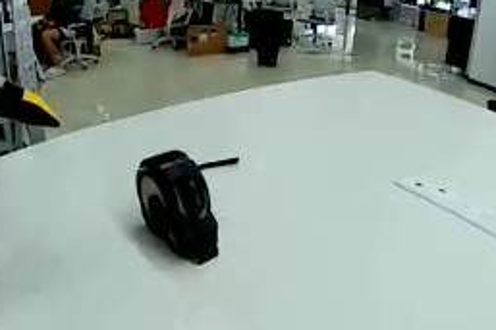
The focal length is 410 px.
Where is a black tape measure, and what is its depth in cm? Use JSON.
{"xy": [172, 192], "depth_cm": 35.5}
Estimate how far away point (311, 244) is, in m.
0.41
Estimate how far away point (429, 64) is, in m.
5.00
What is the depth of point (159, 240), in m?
0.40
